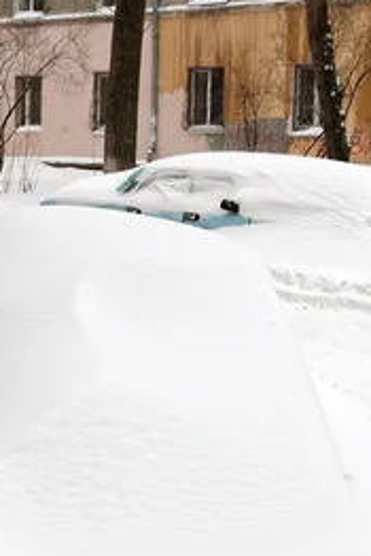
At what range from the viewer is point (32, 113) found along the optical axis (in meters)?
32.5

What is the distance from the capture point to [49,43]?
32.0 meters

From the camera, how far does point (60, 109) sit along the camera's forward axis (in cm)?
3168

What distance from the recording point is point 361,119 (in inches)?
1076

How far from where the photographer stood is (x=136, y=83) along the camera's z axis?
16.7 meters

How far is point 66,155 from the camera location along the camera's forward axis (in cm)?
3154

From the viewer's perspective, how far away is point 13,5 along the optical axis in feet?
108

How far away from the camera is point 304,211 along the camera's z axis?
1216 cm

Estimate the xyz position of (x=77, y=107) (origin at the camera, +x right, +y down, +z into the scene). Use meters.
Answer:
(-2.64, -4.12, 31.39)

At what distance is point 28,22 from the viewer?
3219 centimetres

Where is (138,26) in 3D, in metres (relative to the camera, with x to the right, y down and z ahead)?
(-0.60, -3.16, 16.50)

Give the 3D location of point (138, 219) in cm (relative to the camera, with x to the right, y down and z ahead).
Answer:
(-19, -23, 521)
